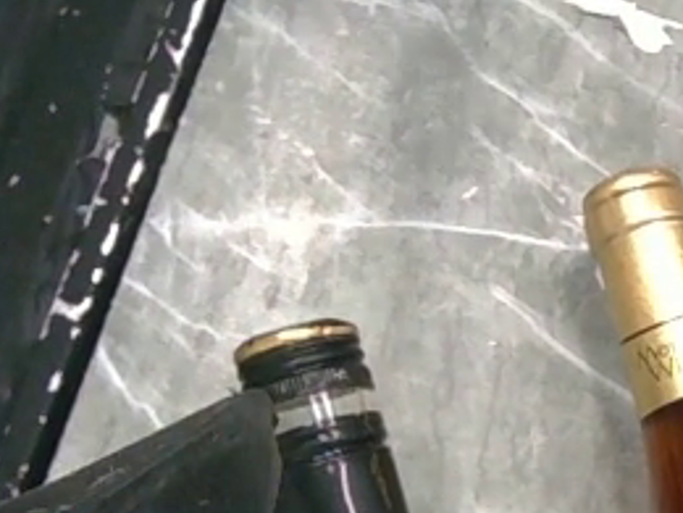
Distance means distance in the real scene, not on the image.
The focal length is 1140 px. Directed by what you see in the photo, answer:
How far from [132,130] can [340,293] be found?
80 mm

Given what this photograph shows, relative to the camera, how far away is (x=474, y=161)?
0.343m

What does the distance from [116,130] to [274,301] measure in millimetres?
73

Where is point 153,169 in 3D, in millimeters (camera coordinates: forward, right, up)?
(362, -52, 25)

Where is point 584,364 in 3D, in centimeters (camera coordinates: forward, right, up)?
(31.9, 6.8, -3.1)

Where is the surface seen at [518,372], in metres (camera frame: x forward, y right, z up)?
(0.321, 0.050, -0.033)

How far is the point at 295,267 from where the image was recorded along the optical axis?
34.3 centimetres

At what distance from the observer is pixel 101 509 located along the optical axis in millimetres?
112

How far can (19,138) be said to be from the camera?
1.212 ft

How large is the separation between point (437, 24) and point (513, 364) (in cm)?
11.0

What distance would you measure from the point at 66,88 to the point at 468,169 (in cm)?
12.2

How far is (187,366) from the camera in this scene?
1.115ft

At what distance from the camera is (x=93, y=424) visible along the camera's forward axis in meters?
0.339

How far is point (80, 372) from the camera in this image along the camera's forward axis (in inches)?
13.58

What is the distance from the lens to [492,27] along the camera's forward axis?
0.356m

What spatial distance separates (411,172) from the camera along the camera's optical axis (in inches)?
13.62

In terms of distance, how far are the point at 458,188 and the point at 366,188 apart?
0.088 ft

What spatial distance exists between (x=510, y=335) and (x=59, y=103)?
0.498 feet
